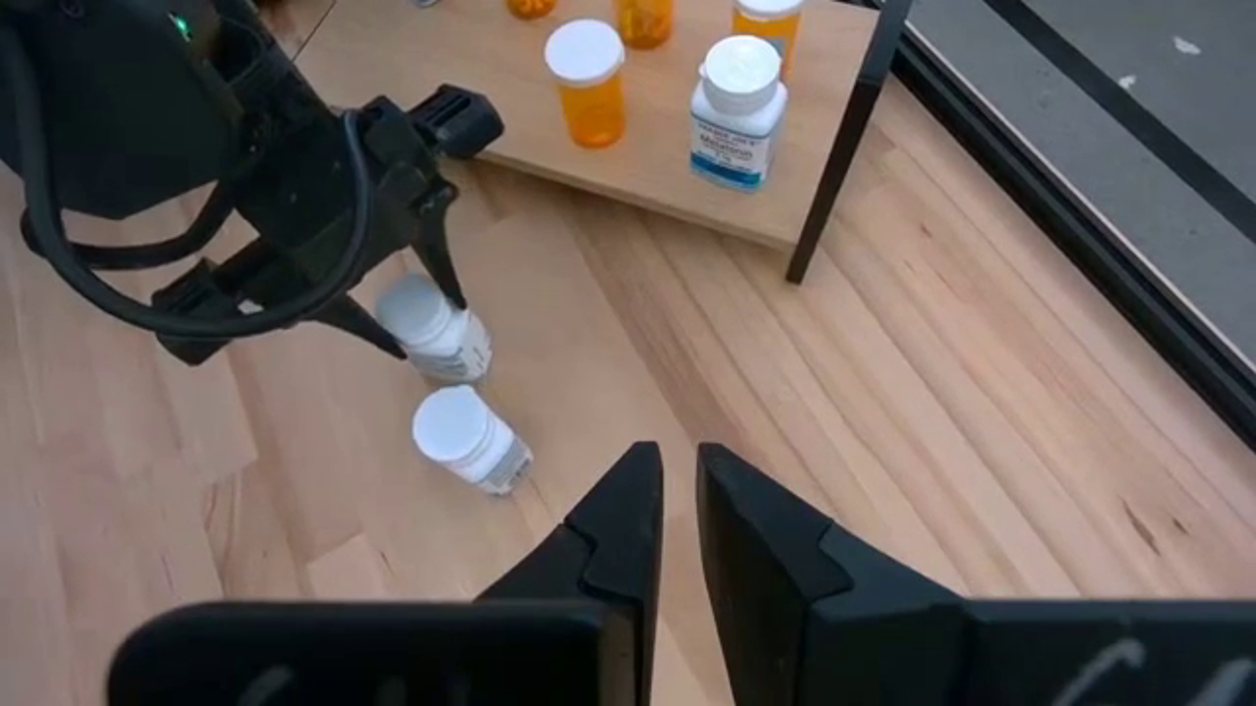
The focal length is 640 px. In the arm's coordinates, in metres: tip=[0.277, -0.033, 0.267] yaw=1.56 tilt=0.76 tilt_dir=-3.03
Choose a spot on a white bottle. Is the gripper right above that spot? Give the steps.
White bottle: at (738, 100)
Spot straight below the gripper: (696, 572)
Error right in the image ≈ 0.034 m
Error up in the image ≈ 0.225 m
Image right, in the arm's axes = (cos(yaw), sin(yaw)) = (cos(1.56), sin(1.56)) = (0.011, 1.000)
Image up, in the arm's axes = (-sin(yaw), cos(yaw)) = (-1.000, 0.011)
Move = error right × image right + error up × image up = 0.034 × (0.011, 1.000) + 0.225 × (-1.000, 0.011) = (-0.225, 0.036) m
Goal = tip + move = (0.277, -0.033) + (-0.225, 0.036) = (0.052, 0.003) m
Distance to move = √((-0.225)² + 0.036²) = 0.228 m
Lined up (within 0.02 m)? 0.228 ≥ 0.02, so no
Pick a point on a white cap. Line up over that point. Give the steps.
White cap: at (581, 48)
Spot straight below the gripper: (696, 572)
Error right in the image ≈ -0.051 m
Error up in the image ≈ 0.280 m
Image right, in the arm's axes = (cos(yaw), sin(yaw)) = (cos(1.56), sin(1.56)) = (0.011, 1.000)
Image up, in the arm's axes = (-sin(yaw), cos(yaw)) = (-1.000, 0.011)
Move = error right × image right + error up × image up = -0.051 × (0.011, 1.000) + 0.280 × (-1.000, 0.011) = (-0.281, -0.048) m
Goal = tip + move = (0.277, -0.033) + (-0.281, -0.048) = (-0.004, -0.081) m
Distance to move = √((-0.281)² + (-0.048)²) = 0.285 m
Lined up before the move (within 0.02 m)? 0.285 ≥ 0.02, so no
